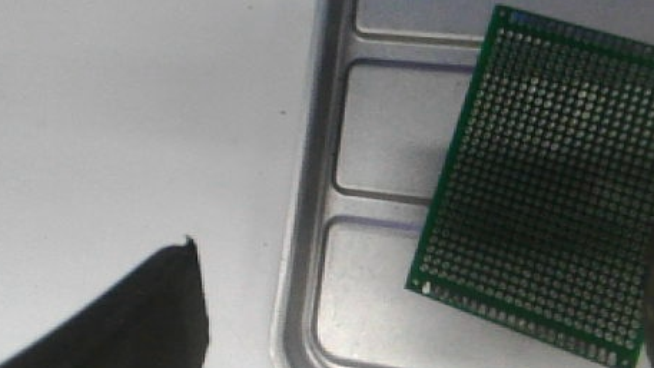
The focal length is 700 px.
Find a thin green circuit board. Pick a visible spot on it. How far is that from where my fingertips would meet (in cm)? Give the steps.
Where the fingertips would meet: at (428, 290), depth ~ 11.7 cm
Thin green circuit board: at (578, 135), depth ~ 18.6 cm
Ahead = object depth - fingertip depth = 18.6 - 11.7 = 6.9 cm
Right of the fingertips ~ 4.1 cm
Down from the fingertips ~ -2.2 cm
Distance = sqrt(ahead**2 + right**2 + down**2) = sqrt(6.9**2 + 4.1**2 + (-2.2)**2) = 8.3 cm
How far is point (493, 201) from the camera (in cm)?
18.7
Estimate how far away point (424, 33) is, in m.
0.199
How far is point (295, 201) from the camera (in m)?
0.195
